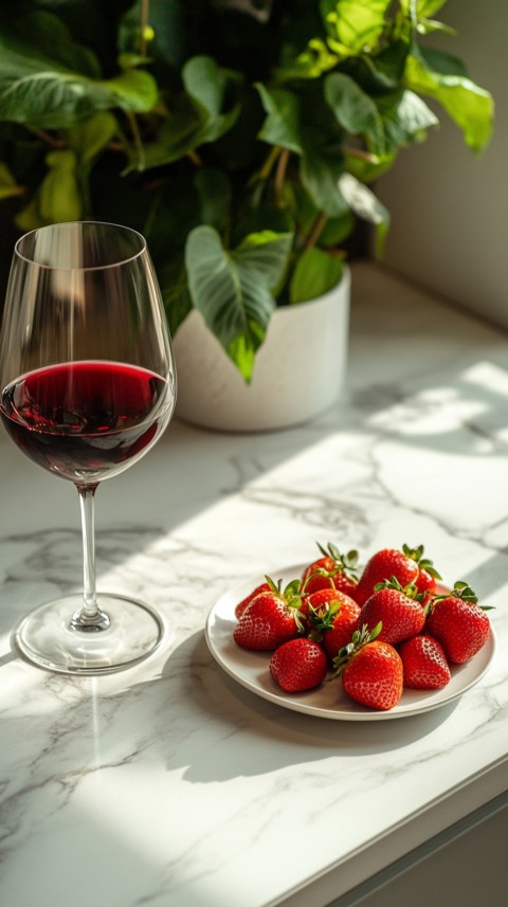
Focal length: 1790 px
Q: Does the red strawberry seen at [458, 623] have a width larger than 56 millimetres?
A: Nope
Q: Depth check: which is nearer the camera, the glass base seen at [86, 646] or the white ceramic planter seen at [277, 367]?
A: It looks like the glass base is nearer.
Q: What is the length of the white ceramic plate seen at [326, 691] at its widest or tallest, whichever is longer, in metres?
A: I make the white ceramic plate seen at [326, 691] about 0.141 metres.
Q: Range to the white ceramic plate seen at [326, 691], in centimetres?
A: Its depth is about 98.0 centimetres.
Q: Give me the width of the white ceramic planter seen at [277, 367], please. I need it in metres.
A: Probably around 0.130 metres.
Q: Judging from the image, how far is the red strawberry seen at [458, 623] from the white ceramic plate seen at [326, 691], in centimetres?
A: The distance is about 8.2 centimetres.
